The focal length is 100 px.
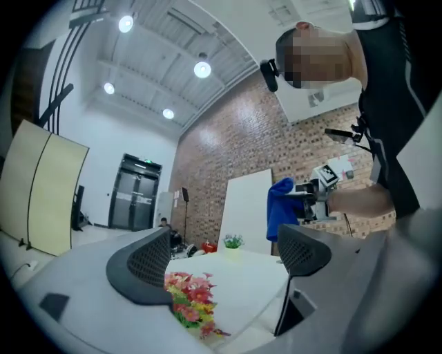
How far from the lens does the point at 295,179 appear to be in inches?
52.13

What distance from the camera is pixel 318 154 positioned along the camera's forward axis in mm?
1155

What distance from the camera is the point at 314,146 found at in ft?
3.981

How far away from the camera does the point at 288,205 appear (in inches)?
9.35

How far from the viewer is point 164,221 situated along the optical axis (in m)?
2.584

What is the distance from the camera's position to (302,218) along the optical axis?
23.3 cm

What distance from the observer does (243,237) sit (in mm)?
1456

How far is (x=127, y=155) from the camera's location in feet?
12.279

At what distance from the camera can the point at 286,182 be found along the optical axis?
24.0 cm

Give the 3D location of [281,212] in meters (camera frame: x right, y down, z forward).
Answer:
(0.141, 0.089, 0.231)

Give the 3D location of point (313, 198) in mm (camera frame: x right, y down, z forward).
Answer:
(223, 54, 210)
